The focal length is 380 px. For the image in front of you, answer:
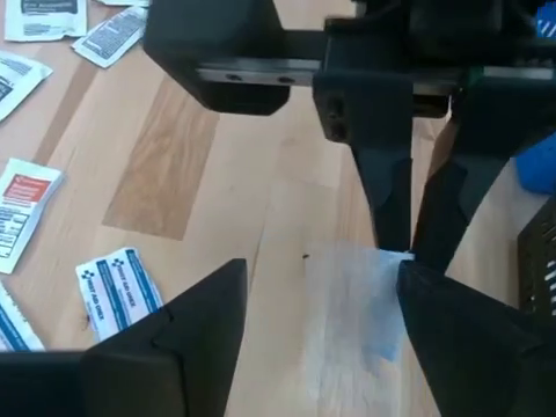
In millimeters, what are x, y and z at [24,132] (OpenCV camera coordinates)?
(-155, -46, 232)

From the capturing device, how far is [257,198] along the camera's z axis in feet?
0.766

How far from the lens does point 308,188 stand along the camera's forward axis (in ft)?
0.795

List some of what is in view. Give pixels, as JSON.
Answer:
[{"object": "packet", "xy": [381, 304]}]

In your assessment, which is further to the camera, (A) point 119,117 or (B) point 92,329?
(A) point 119,117

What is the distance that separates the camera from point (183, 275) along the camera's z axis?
20.5 centimetres

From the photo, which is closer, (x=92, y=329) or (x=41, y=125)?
(x=92, y=329)

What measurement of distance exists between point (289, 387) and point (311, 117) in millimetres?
177

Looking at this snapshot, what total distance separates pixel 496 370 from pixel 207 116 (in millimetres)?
232

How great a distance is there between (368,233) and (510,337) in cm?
17.3

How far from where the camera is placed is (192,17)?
4.17 inches

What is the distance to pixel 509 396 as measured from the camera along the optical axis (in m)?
0.060

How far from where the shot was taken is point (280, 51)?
0.107 meters

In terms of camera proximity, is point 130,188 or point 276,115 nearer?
point 130,188

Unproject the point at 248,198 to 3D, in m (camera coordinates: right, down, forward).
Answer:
(-0.018, -0.006, 0.233)

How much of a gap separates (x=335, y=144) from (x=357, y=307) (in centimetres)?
11.3

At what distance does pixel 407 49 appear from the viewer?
0.320 ft

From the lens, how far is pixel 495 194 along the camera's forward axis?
0.262 metres
